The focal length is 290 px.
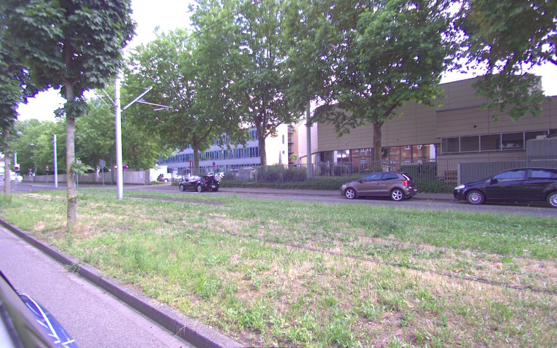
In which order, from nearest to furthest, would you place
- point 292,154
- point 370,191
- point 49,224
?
point 49,224 → point 370,191 → point 292,154

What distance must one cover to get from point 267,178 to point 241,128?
700 centimetres

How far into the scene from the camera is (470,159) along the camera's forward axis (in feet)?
60.5

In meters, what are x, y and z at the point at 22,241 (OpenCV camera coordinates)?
(-6.22, 1.64, 7.16)

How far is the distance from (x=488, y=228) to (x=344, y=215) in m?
3.42

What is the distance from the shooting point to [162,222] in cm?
874

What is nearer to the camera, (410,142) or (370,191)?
(370,191)

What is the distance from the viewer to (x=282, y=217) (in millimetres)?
8855

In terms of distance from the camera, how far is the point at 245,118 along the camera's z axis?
31.2 metres

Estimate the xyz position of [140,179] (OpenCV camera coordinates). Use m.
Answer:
(-18.86, 0.94, 40.94)

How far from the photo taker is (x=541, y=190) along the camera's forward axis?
34.9ft

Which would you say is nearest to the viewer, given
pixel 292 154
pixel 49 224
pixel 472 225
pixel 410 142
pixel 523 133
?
pixel 472 225

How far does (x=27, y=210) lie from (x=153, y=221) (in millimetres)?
7686

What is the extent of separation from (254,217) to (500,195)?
994 centimetres

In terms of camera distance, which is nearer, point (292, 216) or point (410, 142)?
point (292, 216)

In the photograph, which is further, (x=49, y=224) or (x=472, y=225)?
(x=49, y=224)

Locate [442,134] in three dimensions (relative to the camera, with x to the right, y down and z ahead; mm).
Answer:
(11291, -2541, 19422)

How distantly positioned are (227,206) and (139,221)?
4083 mm

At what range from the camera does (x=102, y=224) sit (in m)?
8.09

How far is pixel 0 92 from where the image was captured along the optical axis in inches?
499

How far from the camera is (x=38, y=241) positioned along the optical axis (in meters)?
6.49

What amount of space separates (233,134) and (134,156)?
65.6ft

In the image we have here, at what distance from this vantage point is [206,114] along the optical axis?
1118 inches
